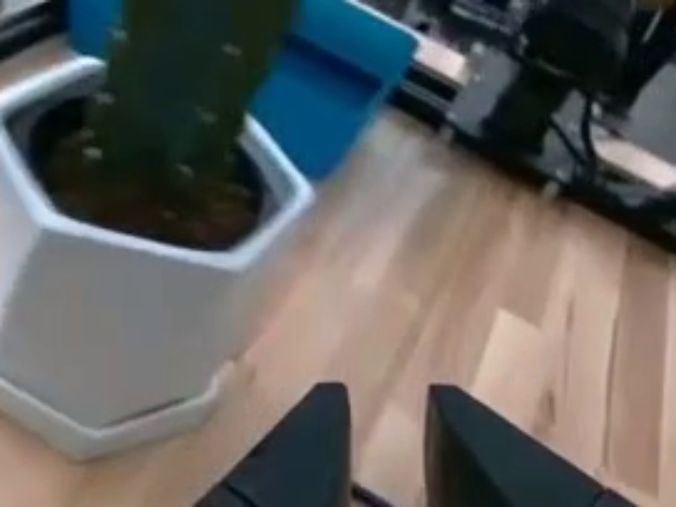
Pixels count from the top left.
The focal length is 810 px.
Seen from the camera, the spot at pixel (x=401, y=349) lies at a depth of 0.523 metres.
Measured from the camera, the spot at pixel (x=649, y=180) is 0.829 metres away.
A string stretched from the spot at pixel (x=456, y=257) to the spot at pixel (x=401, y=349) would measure 0.124 metres.
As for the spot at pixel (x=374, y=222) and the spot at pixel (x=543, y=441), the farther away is the spot at pixel (x=374, y=222).
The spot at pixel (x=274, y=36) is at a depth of 0.295 metres.
